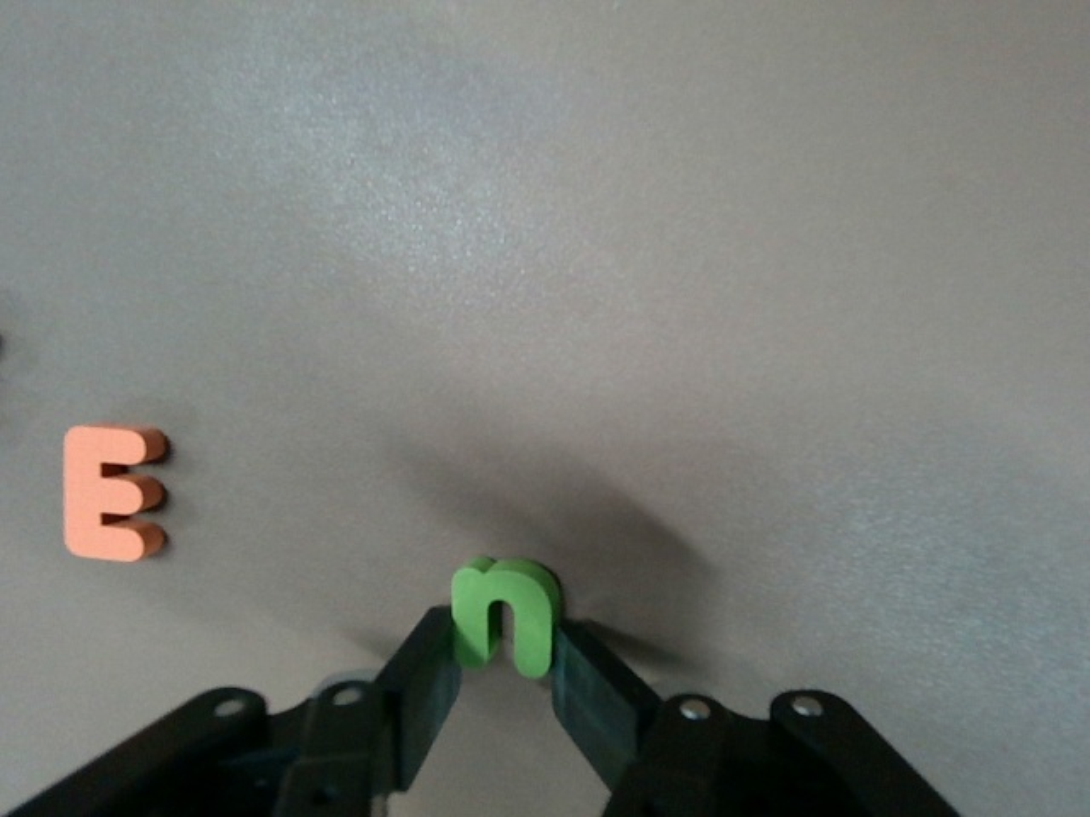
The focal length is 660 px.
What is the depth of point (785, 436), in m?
0.142
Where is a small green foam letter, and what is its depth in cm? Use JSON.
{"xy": [516, 582], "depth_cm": 14.4}
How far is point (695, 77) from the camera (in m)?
0.137
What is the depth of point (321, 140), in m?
0.145
